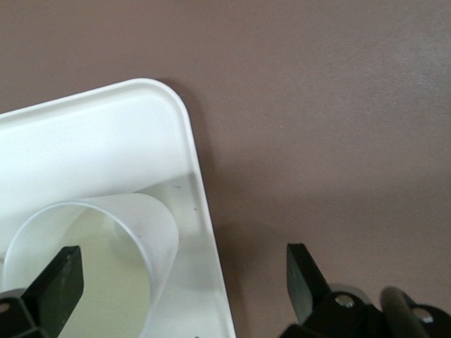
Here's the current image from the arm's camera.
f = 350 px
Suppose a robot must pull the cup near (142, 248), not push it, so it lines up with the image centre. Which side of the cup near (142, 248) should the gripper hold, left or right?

Right

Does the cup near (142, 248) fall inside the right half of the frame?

No

